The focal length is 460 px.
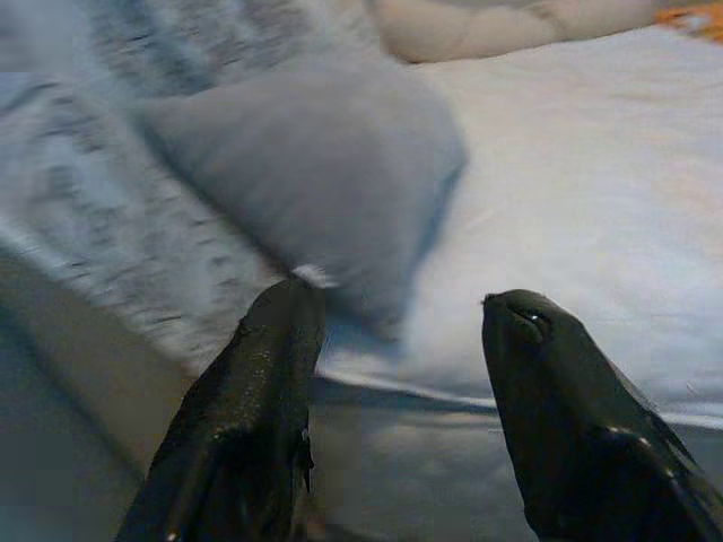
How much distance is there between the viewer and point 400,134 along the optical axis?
0.455 m

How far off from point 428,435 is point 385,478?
74 mm

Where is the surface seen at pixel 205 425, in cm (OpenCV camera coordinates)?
(-2.1, 2.0, 6.1)

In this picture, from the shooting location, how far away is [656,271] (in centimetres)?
39.5

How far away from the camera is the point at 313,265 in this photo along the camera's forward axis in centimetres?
35.8

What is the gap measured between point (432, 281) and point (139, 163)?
0.863 ft

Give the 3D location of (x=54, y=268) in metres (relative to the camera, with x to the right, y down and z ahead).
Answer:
(-0.157, -0.003, 0.231)

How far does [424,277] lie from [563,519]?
375 millimetres

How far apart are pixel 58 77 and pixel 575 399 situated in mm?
366

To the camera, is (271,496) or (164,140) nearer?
(271,496)

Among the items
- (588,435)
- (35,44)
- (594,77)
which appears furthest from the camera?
(594,77)

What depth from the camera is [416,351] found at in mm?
398

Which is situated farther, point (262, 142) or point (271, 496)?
point (262, 142)

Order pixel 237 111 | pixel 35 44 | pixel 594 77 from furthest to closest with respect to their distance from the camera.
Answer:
pixel 594 77 > pixel 237 111 > pixel 35 44

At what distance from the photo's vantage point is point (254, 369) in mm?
68

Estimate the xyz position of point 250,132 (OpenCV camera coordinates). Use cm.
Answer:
(-9.1, -11.2, 36.2)

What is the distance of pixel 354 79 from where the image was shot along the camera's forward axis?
1.493 feet

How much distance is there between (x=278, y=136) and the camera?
36.7 centimetres

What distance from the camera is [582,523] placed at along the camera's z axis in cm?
6.6

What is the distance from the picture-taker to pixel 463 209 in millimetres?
519

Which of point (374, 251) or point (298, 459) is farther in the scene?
point (374, 251)

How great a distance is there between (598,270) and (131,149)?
0.391 meters

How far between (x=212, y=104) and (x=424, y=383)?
29.2cm
